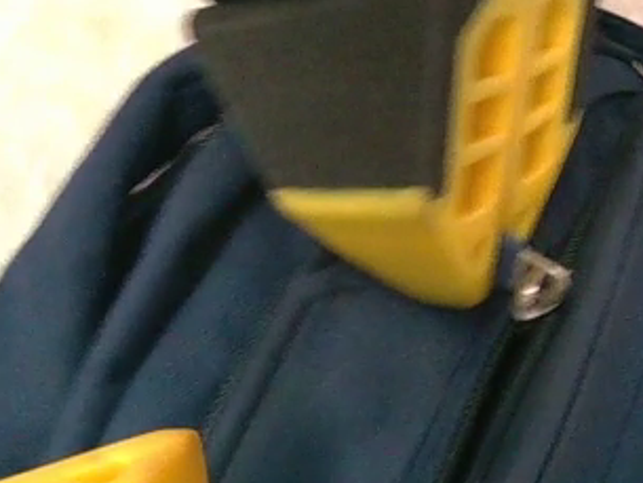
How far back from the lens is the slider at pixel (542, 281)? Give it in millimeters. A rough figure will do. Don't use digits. One hundred fifty-five millimetres.
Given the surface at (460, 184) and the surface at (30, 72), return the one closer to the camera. The surface at (460, 184).
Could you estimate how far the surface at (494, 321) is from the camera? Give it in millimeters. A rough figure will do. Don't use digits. One hundred sixty millimetres.
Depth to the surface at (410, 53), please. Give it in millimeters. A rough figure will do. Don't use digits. One hundred thirteen millimetres.
